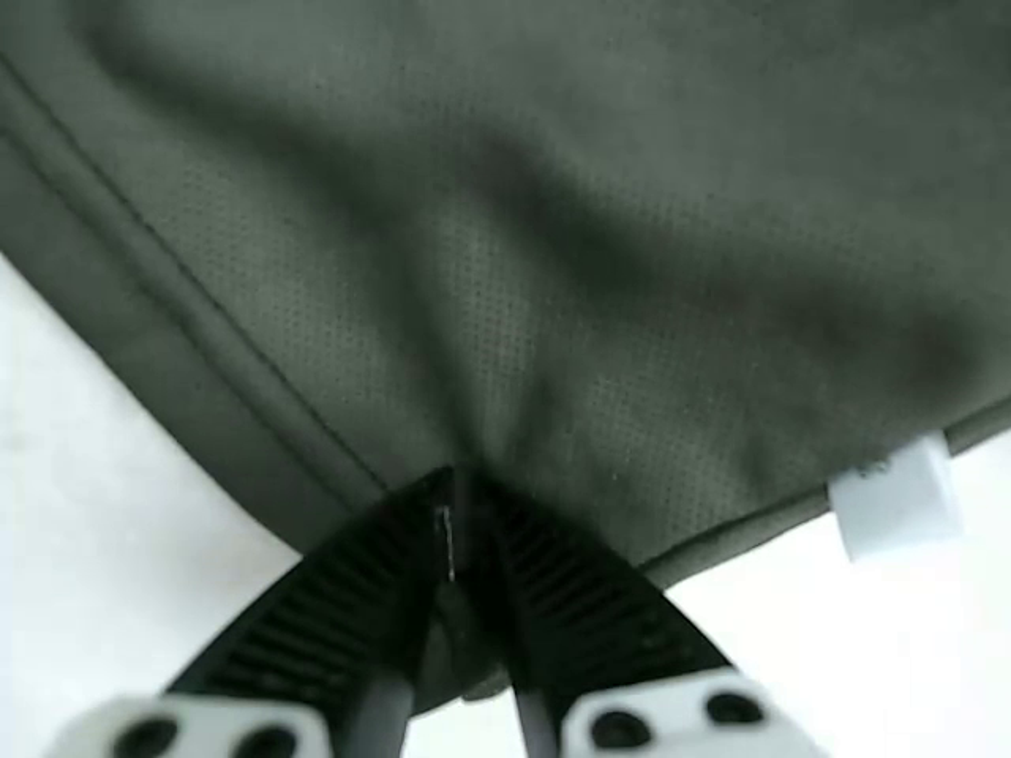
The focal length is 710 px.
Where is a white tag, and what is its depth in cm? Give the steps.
Location: (891, 496)
Edges: (884, 461), (912, 547)
Size in pixels = √((912 − 884)² + (547 − 461)²) = 90 px
Physical size ≈ 1.4 cm
Depth = focal length × physical size / size in pixels = 710 × 1.4 / 90 = 11.0 cm
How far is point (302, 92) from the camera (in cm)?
10.6
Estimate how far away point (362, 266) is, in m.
0.115
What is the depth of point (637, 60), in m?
0.104
